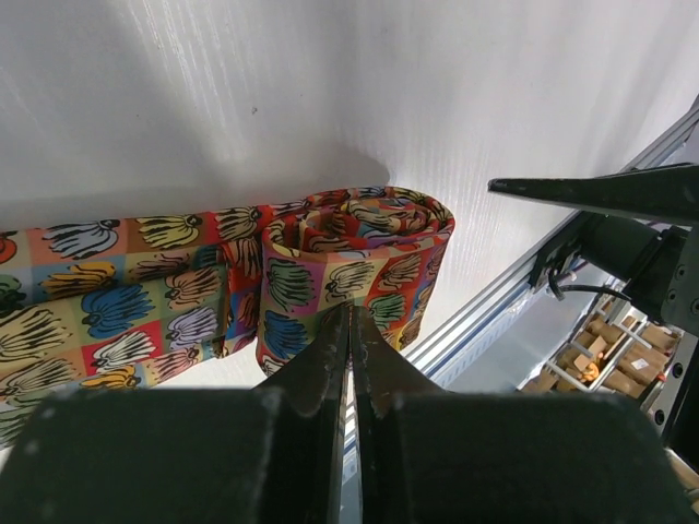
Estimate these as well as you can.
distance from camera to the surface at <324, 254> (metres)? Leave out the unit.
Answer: 0.125
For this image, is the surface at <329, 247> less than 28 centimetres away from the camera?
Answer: yes
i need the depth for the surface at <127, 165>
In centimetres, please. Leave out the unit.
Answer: 11.3
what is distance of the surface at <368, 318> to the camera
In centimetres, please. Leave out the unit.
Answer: 13.2
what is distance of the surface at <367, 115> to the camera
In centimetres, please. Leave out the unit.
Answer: 16.4
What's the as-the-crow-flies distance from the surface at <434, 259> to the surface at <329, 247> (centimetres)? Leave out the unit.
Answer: 3.8
